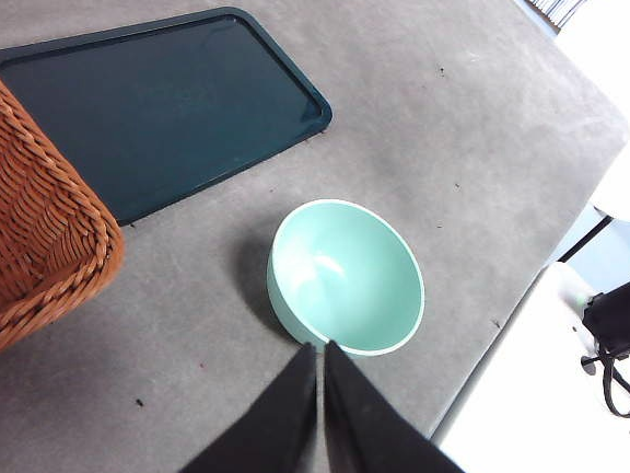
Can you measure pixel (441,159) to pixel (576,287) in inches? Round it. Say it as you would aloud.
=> Eight inches.
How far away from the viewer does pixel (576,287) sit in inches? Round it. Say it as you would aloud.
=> Twenty-two inches.
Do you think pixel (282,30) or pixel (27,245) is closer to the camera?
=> Pixel (27,245).
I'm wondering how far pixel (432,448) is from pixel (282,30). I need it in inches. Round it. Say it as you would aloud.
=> Twenty-one inches.
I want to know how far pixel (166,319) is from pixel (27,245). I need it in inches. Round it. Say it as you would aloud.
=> Four inches.
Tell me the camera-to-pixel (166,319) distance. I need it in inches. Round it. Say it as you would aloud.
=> Thirteen inches.
